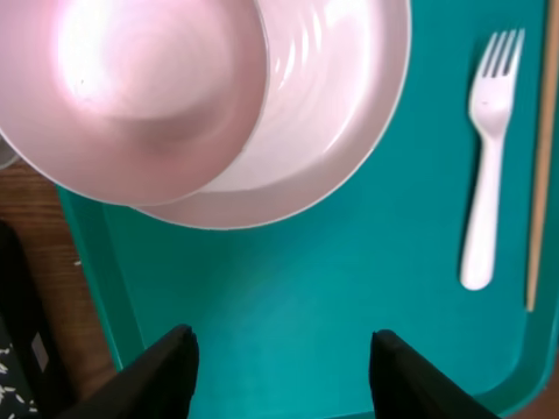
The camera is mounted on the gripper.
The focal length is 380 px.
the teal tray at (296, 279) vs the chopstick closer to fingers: the teal tray
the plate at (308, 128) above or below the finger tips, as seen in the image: above
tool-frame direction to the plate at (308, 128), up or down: up
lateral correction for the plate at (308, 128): right
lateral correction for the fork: 118 mm right
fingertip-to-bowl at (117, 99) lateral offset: 86 mm left
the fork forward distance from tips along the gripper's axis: 138 mm
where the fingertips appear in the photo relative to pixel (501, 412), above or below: above
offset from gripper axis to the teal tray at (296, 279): 8 mm right; 78 mm down
